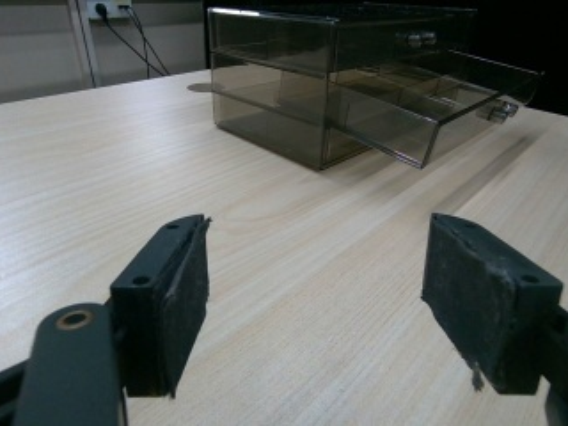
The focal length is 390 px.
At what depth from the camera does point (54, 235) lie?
21.4cm

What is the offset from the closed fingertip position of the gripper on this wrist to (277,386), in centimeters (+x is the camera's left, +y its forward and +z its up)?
(1.4, 3.0, -5.8)

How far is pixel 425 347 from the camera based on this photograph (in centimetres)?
16.3

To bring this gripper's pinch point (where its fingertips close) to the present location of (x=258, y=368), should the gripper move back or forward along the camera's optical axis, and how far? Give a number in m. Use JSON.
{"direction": "forward", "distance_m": 0.036}

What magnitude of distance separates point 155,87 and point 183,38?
131.9 centimetres

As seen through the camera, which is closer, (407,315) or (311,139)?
(407,315)

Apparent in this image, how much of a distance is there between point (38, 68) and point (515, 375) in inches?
62.84

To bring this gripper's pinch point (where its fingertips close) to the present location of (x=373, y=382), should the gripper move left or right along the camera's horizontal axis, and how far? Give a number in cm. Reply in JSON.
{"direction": "right", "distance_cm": 2.3}

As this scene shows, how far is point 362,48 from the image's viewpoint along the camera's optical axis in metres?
0.269

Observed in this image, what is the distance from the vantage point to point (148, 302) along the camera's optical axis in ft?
0.216

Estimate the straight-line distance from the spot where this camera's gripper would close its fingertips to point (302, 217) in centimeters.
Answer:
13.2

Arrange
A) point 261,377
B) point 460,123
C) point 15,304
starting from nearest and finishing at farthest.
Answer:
1. point 261,377
2. point 15,304
3. point 460,123

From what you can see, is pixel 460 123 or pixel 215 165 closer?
pixel 460 123

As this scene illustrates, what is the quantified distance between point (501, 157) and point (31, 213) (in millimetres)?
373

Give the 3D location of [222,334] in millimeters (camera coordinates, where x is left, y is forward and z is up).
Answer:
(26, 162, -51)

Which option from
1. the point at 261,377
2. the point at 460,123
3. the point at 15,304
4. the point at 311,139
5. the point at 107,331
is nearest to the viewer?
the point at 107,331

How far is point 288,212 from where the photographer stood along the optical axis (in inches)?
9.81

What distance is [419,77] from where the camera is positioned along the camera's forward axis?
0.341 meters

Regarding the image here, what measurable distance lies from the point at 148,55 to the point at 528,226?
162.8 centimetres

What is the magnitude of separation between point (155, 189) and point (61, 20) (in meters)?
1.383

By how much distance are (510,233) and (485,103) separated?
92mm

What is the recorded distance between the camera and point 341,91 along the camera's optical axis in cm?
26.1

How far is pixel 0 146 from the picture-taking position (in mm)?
311

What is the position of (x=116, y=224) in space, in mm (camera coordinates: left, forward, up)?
(98, 226, -7)

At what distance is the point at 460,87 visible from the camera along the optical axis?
0.400 meters

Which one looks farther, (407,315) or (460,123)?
(460,123)

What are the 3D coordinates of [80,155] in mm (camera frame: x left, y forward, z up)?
(162, 306, 46)
